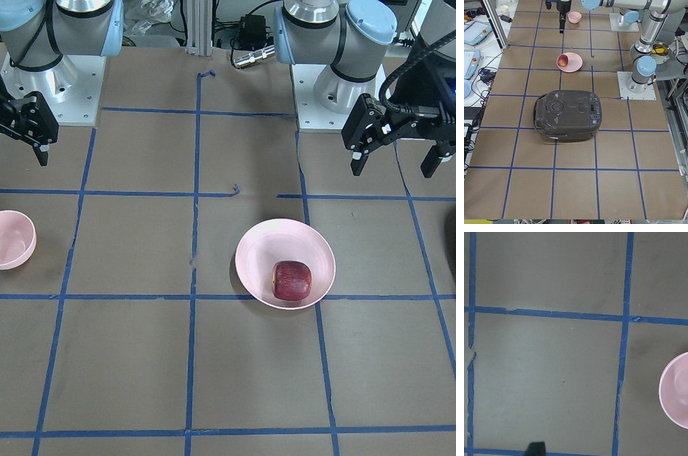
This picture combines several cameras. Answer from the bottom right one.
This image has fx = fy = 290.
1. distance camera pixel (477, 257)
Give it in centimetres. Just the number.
46.8
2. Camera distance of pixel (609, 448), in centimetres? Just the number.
48.4
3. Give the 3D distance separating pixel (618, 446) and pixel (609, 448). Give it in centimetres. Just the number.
1.5
